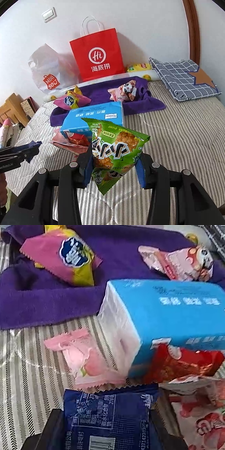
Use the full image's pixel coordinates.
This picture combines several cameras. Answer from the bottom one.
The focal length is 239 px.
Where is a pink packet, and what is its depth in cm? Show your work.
Location: (87, 358)
Edges: (70, 372), (99, 350)
Apparent span = sqrt((99 - 70)**2 + (372 - 350)**2) = 36 px
Actual span ~ 3.1 cm
Depth = focal length * actual span / apparent span = 239 * 3.1 / 36 = 20.6 cm
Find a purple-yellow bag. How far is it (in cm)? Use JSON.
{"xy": [69, 257], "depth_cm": 24.9}
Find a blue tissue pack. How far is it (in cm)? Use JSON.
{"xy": [180, 319], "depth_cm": 20.6}
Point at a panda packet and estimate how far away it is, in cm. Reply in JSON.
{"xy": [180, 263], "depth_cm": 32.8}
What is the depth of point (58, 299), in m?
0.23
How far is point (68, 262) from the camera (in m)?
0.25
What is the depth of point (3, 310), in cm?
22.8
